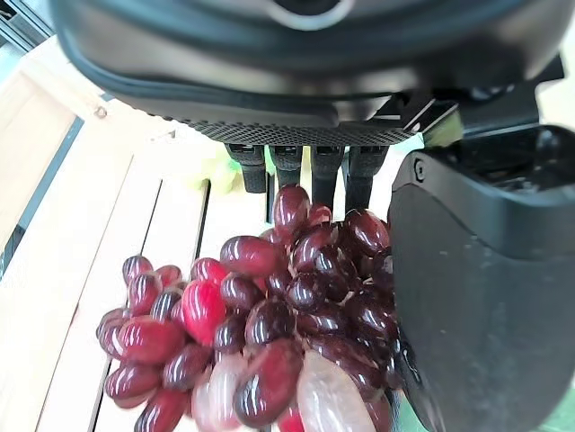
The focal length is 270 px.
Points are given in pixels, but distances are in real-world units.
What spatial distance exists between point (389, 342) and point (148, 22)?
0.348 feet

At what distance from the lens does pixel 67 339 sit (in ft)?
0.709

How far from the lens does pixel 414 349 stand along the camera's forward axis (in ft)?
0.269

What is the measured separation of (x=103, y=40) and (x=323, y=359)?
4.00 inches

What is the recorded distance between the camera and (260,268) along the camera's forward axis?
115mm

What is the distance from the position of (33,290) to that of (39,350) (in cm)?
4.5

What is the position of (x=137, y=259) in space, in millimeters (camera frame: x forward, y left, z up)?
(170, 103, -22)

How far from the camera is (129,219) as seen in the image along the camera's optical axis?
10.01 inches

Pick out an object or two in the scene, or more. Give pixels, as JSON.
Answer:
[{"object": "red grapes", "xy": [260, 332]}]

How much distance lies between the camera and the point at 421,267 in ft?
0.227

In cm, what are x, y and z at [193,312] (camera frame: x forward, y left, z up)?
(12.0, 4.8, -3.9)

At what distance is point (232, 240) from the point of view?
118 millimetres

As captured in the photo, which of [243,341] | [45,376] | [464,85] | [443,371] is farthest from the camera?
[45,376]

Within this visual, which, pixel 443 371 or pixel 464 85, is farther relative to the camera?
pixel 443 371

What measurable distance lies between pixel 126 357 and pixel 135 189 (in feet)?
0.649

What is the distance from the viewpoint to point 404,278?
7.9cm

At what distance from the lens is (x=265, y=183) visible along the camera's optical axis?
151 millimetres

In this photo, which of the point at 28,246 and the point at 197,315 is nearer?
the point at 197,315
